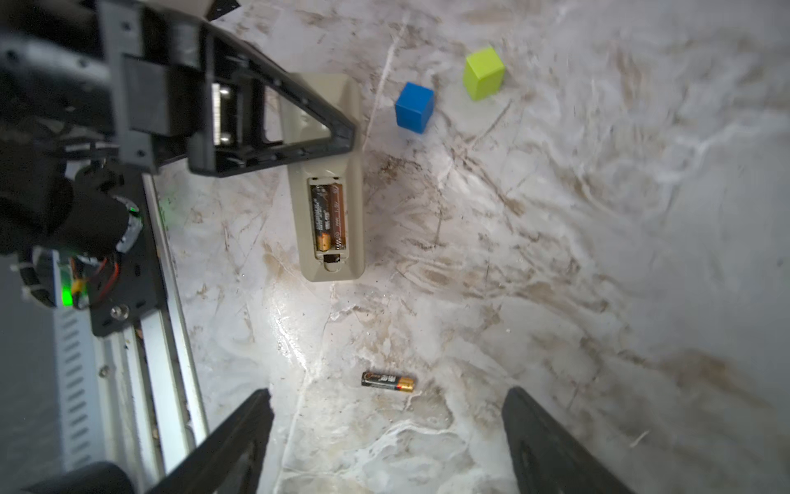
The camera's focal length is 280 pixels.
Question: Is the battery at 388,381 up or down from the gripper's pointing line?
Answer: Down

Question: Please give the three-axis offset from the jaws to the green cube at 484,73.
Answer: Right: 0.099m; up: 0.105m; forward: 0.257m

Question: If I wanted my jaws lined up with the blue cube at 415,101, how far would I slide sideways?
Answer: Right: 0.030m

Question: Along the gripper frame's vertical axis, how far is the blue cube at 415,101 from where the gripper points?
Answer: Up: 0.081m

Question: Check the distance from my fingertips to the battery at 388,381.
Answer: 0.151m

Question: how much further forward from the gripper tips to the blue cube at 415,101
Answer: 0.245m

